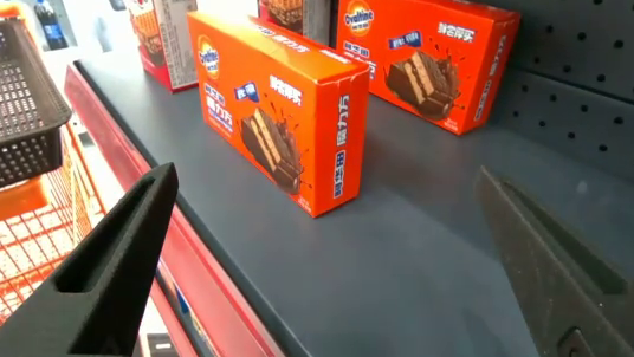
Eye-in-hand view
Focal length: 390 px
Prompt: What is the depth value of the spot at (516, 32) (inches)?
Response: 12.8 in

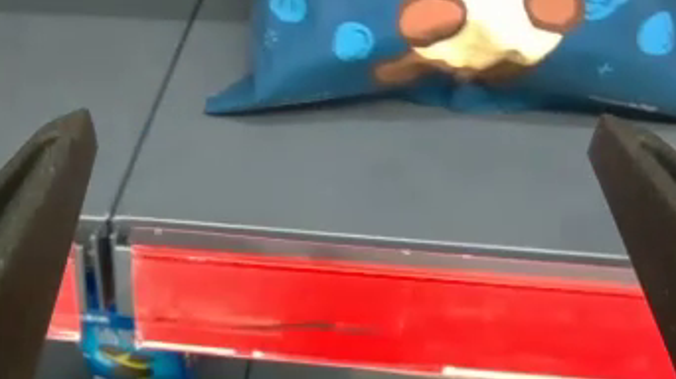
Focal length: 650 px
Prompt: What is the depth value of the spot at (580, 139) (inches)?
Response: 10.6 in

